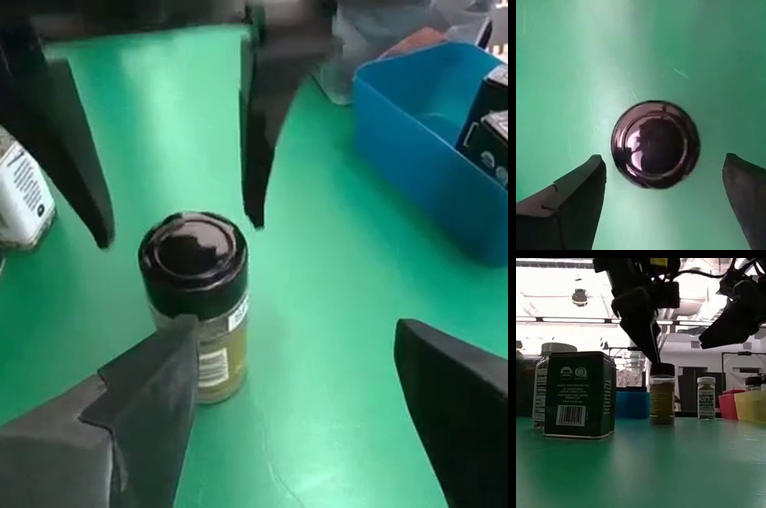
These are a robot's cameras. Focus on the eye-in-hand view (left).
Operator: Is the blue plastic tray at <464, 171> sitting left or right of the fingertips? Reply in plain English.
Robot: Looks like right.
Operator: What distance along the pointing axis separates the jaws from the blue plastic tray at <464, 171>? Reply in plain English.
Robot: Roughly 20.3 cm ahead of the tips.
